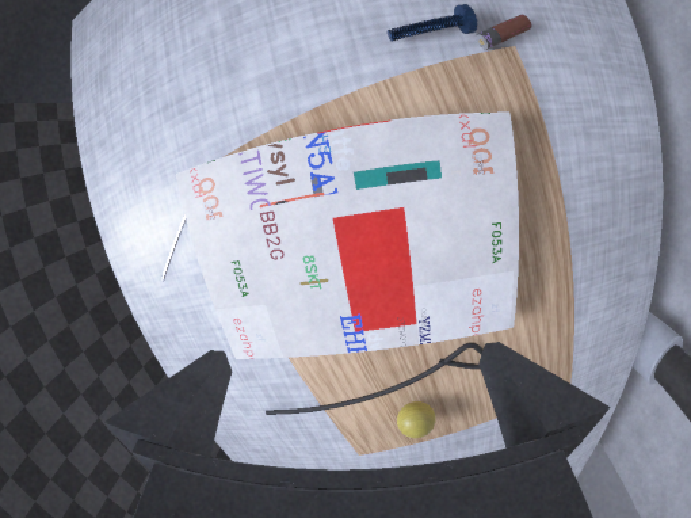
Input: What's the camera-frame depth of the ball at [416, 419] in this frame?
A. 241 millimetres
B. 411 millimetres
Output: A
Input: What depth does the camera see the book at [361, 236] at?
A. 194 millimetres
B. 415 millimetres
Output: A
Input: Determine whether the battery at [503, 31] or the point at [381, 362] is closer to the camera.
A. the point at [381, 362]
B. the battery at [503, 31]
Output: B
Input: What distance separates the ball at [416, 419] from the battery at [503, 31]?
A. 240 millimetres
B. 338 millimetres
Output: B
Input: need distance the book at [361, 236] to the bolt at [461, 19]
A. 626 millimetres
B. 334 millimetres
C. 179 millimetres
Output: C
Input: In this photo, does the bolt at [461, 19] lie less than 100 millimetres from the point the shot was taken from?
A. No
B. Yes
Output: A
